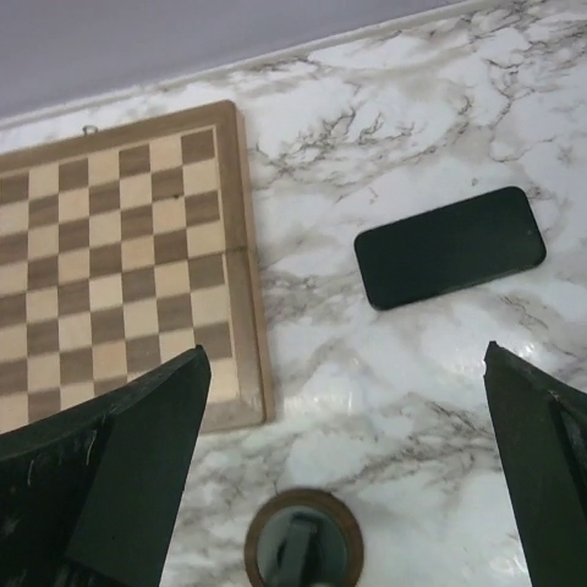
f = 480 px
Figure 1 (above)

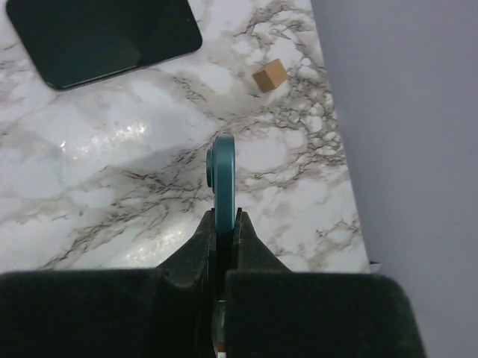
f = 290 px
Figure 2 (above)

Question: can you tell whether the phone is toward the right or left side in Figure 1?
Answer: right

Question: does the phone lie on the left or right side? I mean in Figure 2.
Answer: left

